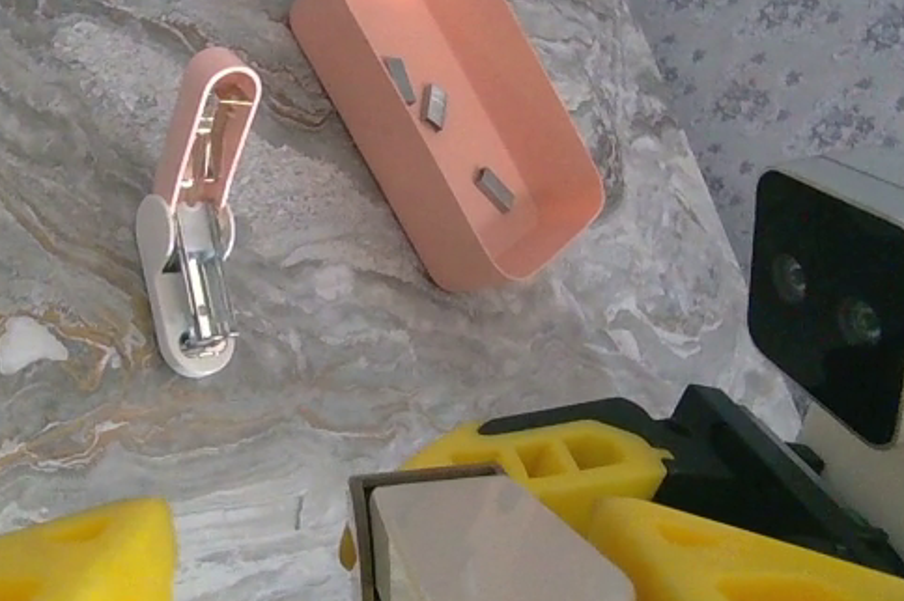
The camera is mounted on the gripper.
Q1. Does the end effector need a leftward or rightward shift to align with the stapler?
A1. left

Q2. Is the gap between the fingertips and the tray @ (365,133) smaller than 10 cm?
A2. nope

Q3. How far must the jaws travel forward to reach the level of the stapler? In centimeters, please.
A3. about 17 cm

